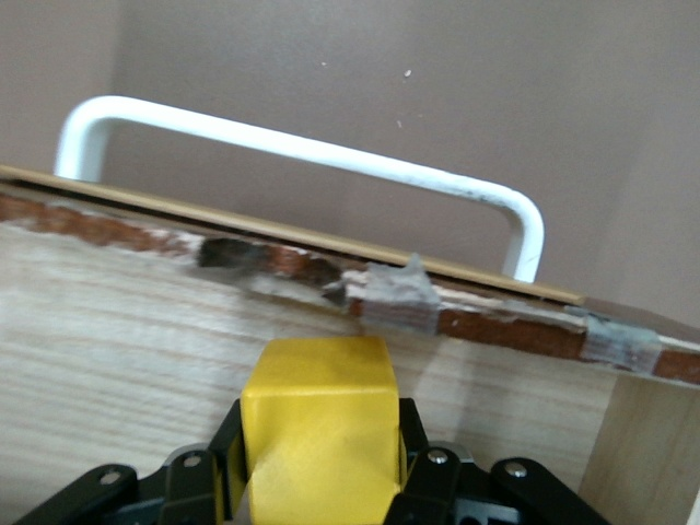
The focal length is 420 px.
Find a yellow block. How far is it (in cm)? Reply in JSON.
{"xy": [319, 399], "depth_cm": 12.8}
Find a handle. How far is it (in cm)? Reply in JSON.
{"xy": [89, 125], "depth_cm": 13.4}
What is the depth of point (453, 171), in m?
0.286
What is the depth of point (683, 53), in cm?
27.3
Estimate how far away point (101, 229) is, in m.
0.103
